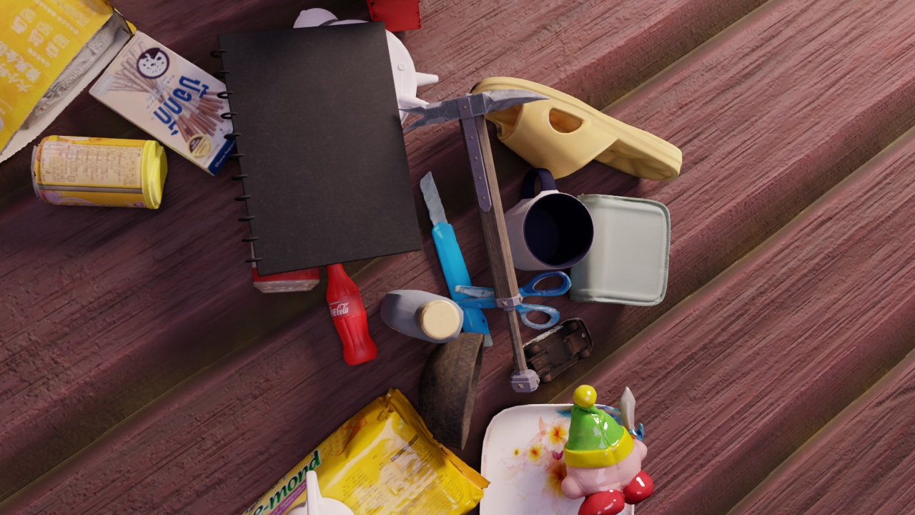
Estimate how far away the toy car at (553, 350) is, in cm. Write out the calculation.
Edge pixels: (527, 367), (588, 330)
Actual span ≈ 8.2 cm
Apparent span = √((588 − 527)² + (367 − 330)²) = 71 px
Focal length ≈ 660 px
Distance from the camera = focal length × actual span ÷ apparent span = 660 × 8.2 ÷ 71 = 76.2 cm
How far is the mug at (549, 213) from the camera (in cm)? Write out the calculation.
Edge pixels: (543, 168), (543, 270)
Actual span ≈ 11.2 cm
Apparent span = 270 − 168 = 102 px
Distance from the camera = focal length × actual span ÷ apparent span = 660 × 11.2 ÷ 102 = 72.5 cm
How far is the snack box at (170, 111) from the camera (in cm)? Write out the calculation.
Edge pixels: (110, 63), (234, 143)
Actual span ≈ 14.8 cm
Apparent span = √((234 − 110)² + (143 − 63)²) = 148 px
Distance from the camera = focal length × actual span ÷ apparent span = 660 × 14.8 ÷ 148 = 66.0 cm
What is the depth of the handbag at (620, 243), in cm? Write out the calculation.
Edge pixels: (622, 196), (622, 304)
Actual span ≈ 12.4 cm
Apparent span = 304 − 196 = 108 px
Distance from the camera = focal length × actual span ÷ apparent span = 660 × 12.4 ÷ 108 = 75.8 cm
